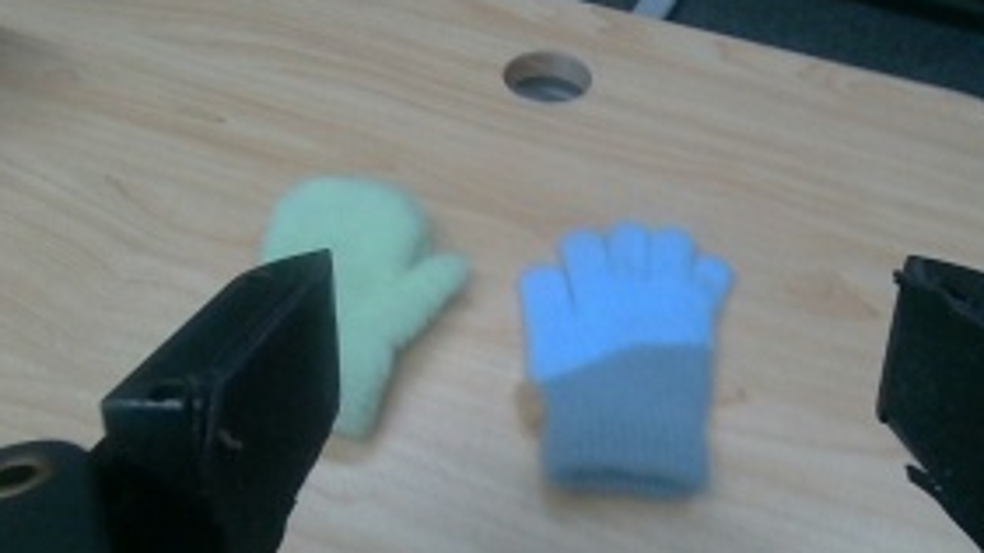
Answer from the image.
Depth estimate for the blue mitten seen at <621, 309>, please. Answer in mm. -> 308 mm
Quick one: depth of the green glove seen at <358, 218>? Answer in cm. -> 31.3 cm
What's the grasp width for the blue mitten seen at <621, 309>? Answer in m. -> 0.071 m
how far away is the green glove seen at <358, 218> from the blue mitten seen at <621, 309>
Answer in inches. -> 4.5 in
